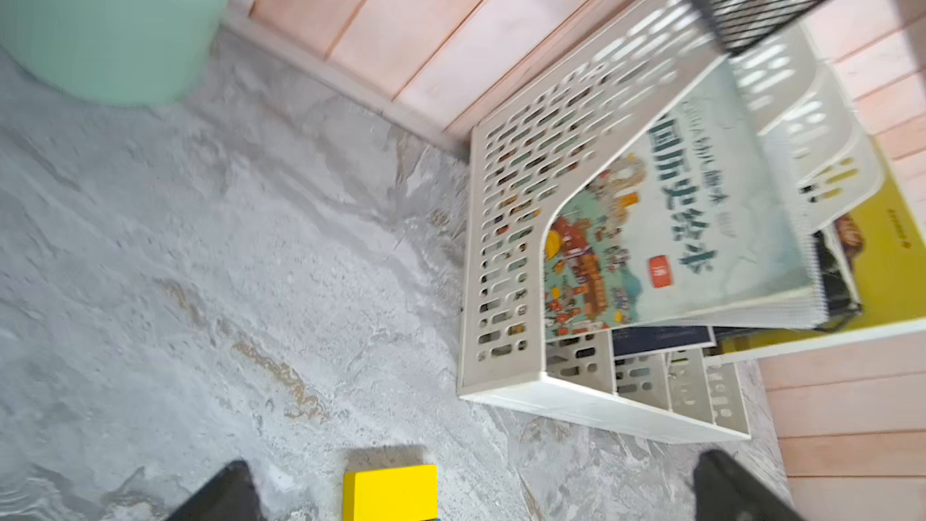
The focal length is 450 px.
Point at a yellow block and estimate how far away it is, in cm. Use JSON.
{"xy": [391, 499], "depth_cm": 27.7}
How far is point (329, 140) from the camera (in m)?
0.352
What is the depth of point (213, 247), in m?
0.272
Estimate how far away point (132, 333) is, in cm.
23.3
